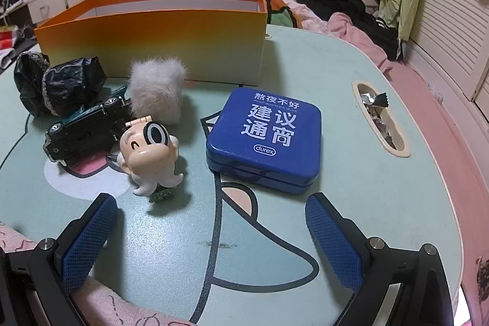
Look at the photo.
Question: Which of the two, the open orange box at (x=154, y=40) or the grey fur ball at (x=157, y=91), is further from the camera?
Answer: Looks like the open orange box.

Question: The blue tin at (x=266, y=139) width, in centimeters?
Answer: Roughly 6.6 cm.

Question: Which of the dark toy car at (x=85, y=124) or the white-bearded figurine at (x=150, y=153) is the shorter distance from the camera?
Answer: The white-bearded figurine is nearer.

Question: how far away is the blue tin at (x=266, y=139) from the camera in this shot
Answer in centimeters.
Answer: Estimated at 12.4 cm.

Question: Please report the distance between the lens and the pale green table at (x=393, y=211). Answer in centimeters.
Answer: The camera is 10.5 cm from the pale green table at (x=393, y=211).

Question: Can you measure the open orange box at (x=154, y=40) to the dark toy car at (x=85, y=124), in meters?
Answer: About 0.085 m, straight-line.

